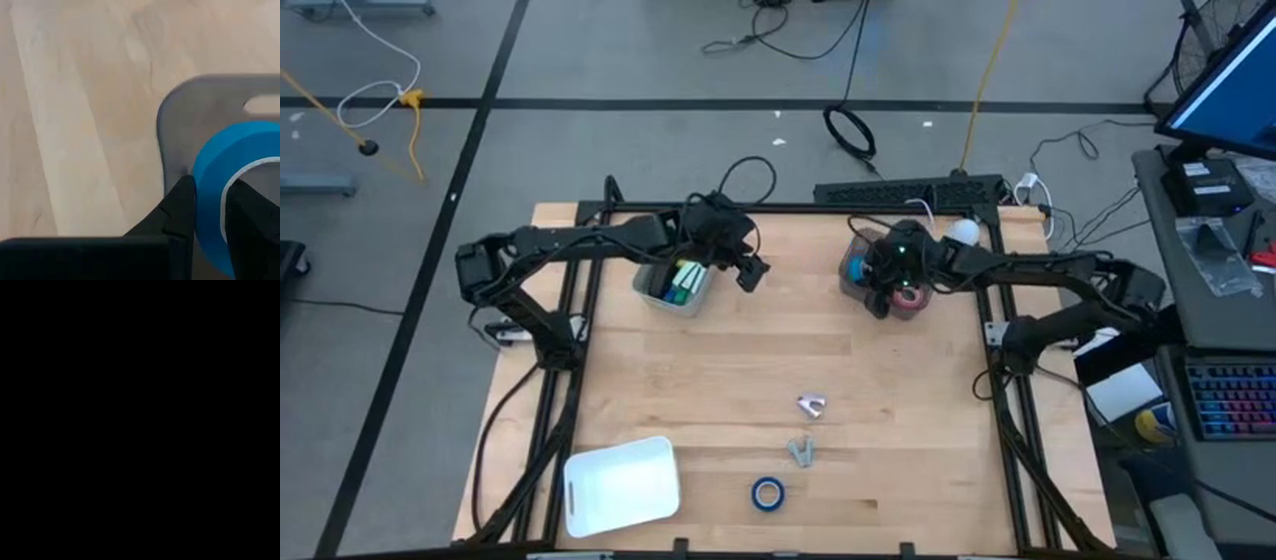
The distance between the camera and the blue tape roll located at (275, 179) comes out to 0.102 m.
Comparing the surface at (96, 181) with the surface at (251, 194), the object at greater depth is the surface at (96, 181).
The depth of the surface at (135, 170) is 0.188 m.
